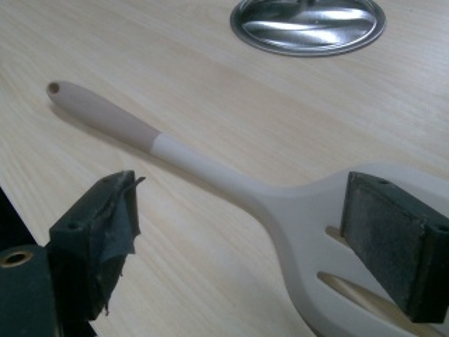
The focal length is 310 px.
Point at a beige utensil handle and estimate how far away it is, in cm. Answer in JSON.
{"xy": [105, 115], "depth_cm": 21.7}
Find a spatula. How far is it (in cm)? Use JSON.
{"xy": [298, 211], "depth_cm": 16.7}
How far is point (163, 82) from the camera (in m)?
0.253
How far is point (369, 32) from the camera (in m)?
0.267
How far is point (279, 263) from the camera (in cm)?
15.1
